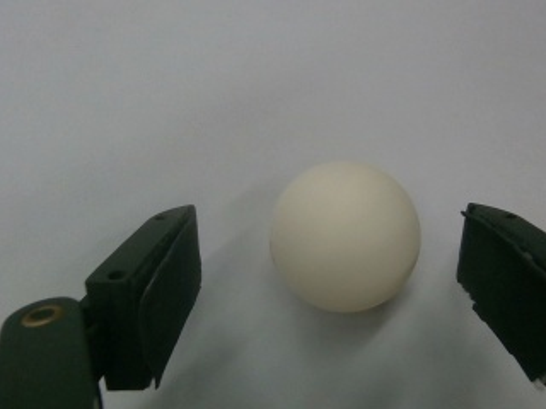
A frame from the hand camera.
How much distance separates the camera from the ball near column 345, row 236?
Estimated at 8.5 cm.
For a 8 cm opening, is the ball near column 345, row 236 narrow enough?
Yes.
